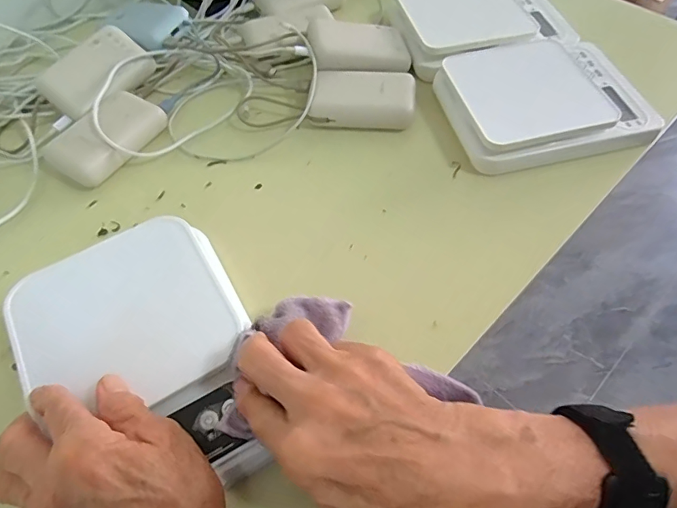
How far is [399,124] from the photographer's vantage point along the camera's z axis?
42.7 centimetres

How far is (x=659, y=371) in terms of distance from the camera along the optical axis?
40.16 inches

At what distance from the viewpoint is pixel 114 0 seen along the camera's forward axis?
23.07 inches

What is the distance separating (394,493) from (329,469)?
1.22 inches

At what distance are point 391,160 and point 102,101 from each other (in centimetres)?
28.1

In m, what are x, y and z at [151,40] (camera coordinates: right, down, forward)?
(-0.195, -0.222, 0.476)

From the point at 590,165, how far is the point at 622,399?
0.795 metres

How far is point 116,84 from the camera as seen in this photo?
0.452m

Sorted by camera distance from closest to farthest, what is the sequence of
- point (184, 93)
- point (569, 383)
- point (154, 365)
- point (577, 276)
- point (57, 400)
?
1. point (57, 400)
2. point (154, 365)
3. point (184, 93)
4. point (569, 383)
5. point (577, 276)

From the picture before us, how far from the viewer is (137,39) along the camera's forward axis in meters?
0.478

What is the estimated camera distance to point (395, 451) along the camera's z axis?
0.696ft

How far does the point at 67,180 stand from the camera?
16.35 inches

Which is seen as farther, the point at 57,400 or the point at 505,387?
the point at 505,387

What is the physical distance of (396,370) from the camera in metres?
0.243

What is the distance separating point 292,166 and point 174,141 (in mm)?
122

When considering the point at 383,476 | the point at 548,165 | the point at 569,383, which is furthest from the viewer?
the point at 569,383

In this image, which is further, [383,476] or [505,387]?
[505,387]

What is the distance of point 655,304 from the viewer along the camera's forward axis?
3.704ft

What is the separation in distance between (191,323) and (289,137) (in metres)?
0.212

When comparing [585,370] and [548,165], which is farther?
[585,370]

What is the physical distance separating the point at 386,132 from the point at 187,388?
0.283 meters

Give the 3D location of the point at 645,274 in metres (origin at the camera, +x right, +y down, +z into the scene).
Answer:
(0.793, 0.053, 1.175)

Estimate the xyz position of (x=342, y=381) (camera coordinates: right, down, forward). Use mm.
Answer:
(2, 65, 231)
